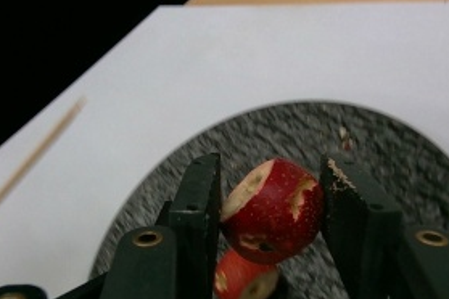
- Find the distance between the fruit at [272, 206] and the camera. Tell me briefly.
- Somewhere near 9.0 cm.
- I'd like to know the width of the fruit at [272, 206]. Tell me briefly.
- 2.8 cm, roughly.
